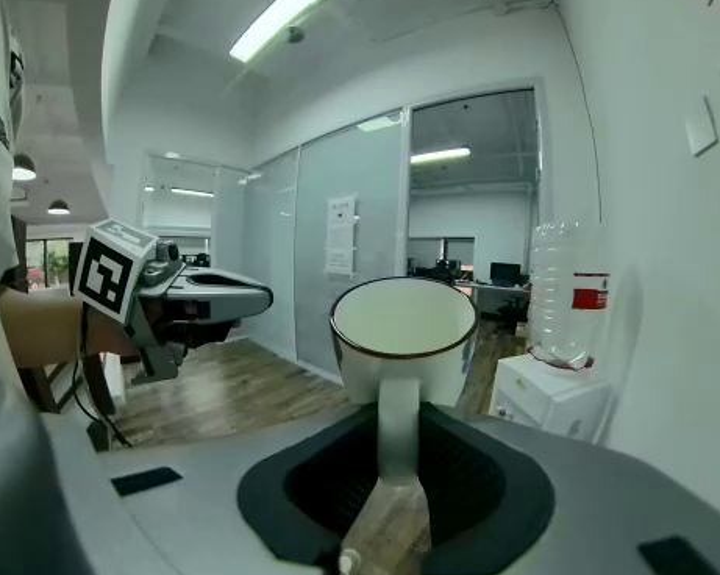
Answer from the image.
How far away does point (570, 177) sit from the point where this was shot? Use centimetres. About 89.9 centimetres.
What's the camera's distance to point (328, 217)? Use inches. Somewhere near 82.0 inches.
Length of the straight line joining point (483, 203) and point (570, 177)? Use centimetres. Just about 391.8 centimetres.
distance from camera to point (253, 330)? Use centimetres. 316.3 centimetres or so.
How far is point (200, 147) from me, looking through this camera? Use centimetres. 254.0 centimetres from the camera.
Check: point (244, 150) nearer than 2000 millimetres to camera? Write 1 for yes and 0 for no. 0
